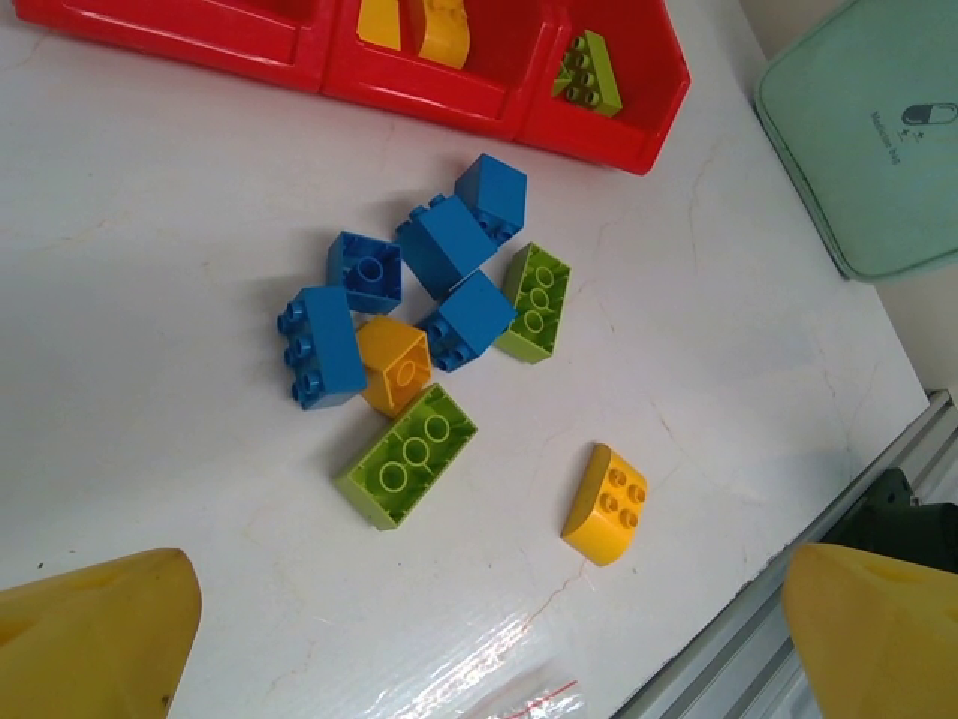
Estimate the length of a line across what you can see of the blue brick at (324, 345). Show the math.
Actual size ≈ 3.3 cm
Edges: (285, 354), (355, 339)
Size in pixels = √((355 − 285)² + (354 − 339)²) = 72 px
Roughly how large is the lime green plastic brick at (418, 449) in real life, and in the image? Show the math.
Actual size ≈ 6.6 cm
Edges: (359, 510), (458, 409)
Size in pixels = √((458 − 359)² + (510 − 409)²) = 141 px
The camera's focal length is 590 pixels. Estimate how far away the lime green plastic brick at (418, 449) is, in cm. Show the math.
Distance = focal length × actual size / size in pixels = 590 × 6.6 / 141 = 27.6 cm
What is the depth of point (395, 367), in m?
0.27
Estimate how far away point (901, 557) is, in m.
0.44
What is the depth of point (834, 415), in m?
0.53
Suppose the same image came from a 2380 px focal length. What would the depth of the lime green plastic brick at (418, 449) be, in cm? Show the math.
Distance = focal length × actual size / size in pixels = 2380 × 6.6 / 141 = 111.4 cm
